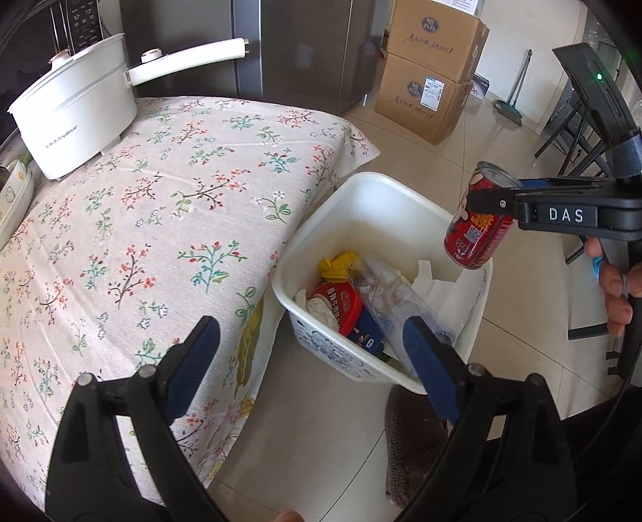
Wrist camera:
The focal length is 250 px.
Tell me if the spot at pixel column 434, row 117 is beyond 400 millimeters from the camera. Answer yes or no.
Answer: yes
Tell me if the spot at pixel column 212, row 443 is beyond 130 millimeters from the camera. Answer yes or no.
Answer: yes
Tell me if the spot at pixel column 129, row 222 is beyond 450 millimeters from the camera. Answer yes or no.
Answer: no
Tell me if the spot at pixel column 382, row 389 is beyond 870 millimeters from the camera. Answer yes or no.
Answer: no
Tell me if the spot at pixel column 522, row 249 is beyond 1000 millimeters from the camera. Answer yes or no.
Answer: no
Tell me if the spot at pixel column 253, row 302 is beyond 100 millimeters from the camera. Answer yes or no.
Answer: yes
